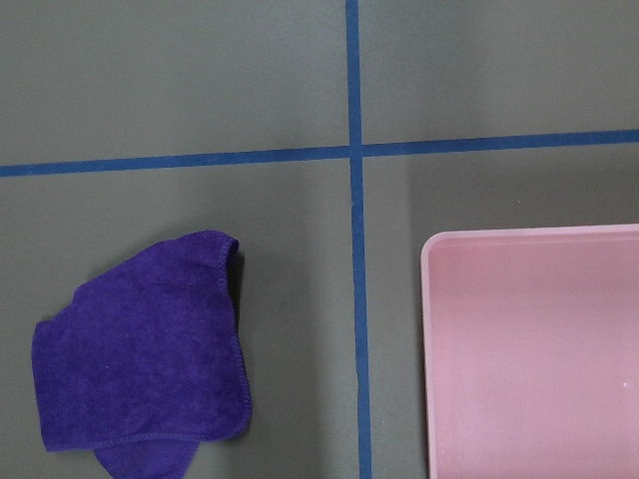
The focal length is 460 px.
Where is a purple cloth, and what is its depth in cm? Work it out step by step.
Position in the image: (140, 369)
Edge pixels: (32, 368), (241, 350)
Size in the image = sqrt((241 - 32)**2 + (368 - 350)**2) = 210 px
Real size ~ 18.7 cm
Depth = focal length * real size / size in the image = 460 * 18.7 / 210 = 41.0 cm
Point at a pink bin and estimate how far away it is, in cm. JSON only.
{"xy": [534, 349], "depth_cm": 35.8}
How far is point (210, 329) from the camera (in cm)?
38.1
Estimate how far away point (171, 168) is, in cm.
39.8
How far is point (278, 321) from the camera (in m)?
0.389
